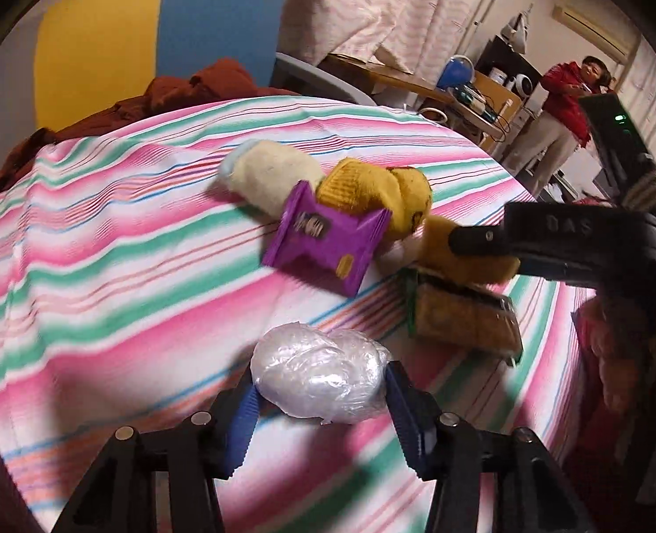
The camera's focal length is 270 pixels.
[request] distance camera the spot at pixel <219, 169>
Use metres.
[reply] Depth: 0.171 metres.
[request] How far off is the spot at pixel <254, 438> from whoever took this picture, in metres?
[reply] Looks like 0.099 metres.
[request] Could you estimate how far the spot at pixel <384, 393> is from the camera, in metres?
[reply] Looks like 0.103 metres.
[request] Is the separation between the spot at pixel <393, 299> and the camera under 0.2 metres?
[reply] Yep.
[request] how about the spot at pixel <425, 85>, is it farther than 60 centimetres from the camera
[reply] Yep.
